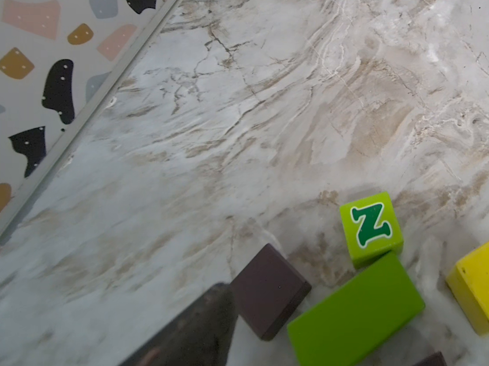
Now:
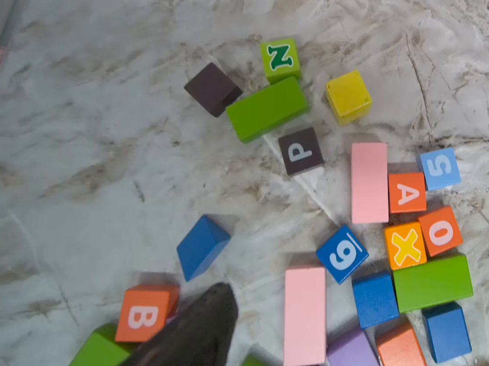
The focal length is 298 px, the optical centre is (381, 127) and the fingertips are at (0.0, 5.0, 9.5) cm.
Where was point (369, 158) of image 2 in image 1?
out of view
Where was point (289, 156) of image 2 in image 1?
out of view
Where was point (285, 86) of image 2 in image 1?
[381, 272]
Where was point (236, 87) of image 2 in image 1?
[303, 283]
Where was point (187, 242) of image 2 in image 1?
out of view
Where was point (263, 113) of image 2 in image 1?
[350, 332]
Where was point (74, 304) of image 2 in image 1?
out of view
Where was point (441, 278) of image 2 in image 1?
out of view
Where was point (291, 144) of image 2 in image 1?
out of view
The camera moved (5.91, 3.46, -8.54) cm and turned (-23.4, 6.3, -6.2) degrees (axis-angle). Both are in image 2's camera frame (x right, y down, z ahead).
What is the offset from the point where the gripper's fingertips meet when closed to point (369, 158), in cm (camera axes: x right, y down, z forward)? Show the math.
Same point in image 1: out of view, so can't triangulate
Depth by eye ~ 24.2 cm
Right of the camera ~ -1.0 cm
Down from the camera ~ 2.3 cm
From the fingertips = (right, down, depth) - fingertips = (-1.0, 2.3, 24.2) - (0.0, 5.0, 9.5) = (-1.0, -2.7, 14.7) cm
Would the fingertips close on that exact spot? no
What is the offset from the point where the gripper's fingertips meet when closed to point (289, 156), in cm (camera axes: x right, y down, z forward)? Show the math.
Same point in image 1: out of view, so can't triangulate
Depth by eye ~ 23.5 cm
Right of the camera ~ -7.2 cm
Down from the camera ~ 2.1 cm
From the fingertips = (right, down, depth) - fingertips = (-7.2, 2.1, 23.5) - (0.0, 5.0, 9.5) = (-7.2, -2.9, 14.0) cm
Would the fingertips close on that exact spot? no
